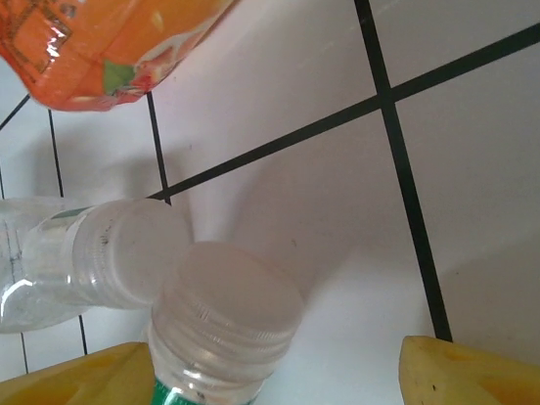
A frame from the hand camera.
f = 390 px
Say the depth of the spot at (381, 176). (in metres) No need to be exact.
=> approx. 0.11 meters
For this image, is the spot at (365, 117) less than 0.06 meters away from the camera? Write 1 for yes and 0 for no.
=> 0
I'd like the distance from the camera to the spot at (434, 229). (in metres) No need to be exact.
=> approx. 0.10 meters
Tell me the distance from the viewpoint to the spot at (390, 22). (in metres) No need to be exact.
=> approx. 0.10 meters
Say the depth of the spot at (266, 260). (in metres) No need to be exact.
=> approx. 0.13 meters
